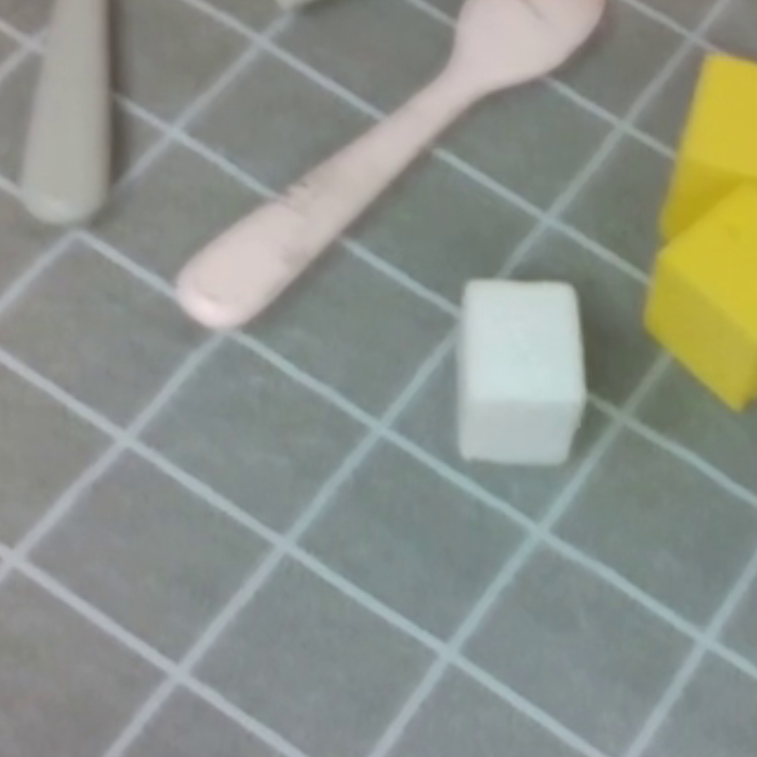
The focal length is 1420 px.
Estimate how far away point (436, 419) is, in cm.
36.8
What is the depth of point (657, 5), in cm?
43.4
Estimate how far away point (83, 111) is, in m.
0.393
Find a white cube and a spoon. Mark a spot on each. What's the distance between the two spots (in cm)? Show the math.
White cube: pixel (520, 327), depth ≈ 33.9 cm
Spoon: pixel (530, 17), depth ≈ 41.0 cm
Offset across the image ≈ 9.6 cm
Depth offset = 41.0 − 33.9 = 7.1 cm
Total distance = √(offset across the image² + depth offset²) = √(9.6² + 7.1²) = 11.9 cm
